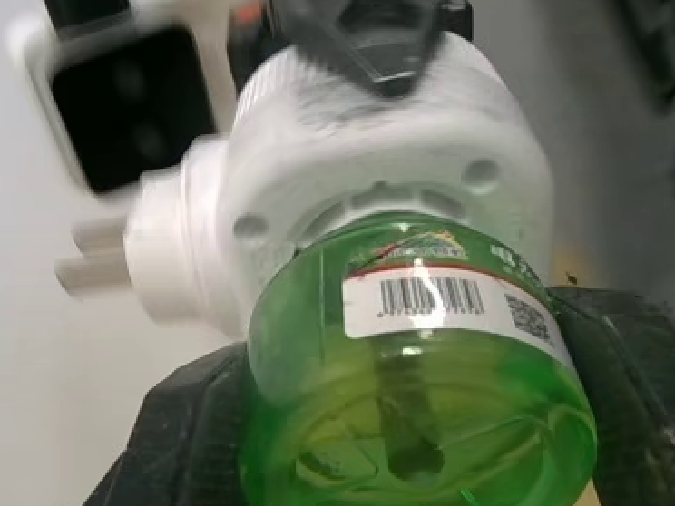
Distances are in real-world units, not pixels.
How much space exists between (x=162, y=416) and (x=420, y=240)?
1.46 inches

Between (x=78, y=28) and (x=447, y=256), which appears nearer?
(x=447, y=256)

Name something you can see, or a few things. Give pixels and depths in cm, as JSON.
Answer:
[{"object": "liquid bottle", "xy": [414, 419], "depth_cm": 7.8}]

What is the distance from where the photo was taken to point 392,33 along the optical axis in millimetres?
116

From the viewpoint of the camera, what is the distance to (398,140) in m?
0.10

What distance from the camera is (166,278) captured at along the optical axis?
12.9 cm

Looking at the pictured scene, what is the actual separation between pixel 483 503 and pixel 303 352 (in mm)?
31

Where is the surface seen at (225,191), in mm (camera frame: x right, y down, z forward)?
(-17, -9, 108)

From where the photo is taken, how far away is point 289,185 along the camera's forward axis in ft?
0.34

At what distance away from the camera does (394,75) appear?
0.346ft

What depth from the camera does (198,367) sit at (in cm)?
8.9

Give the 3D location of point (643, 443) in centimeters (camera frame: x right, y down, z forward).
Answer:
(3.0, 1.8, 6.8)

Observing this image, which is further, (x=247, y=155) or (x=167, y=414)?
(x=247, y=155)

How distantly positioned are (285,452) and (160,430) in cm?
1.4

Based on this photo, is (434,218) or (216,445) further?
(434,218)

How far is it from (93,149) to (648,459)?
0.569 ft

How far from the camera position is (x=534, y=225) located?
109 mm

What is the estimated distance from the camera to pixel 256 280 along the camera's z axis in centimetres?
11.0
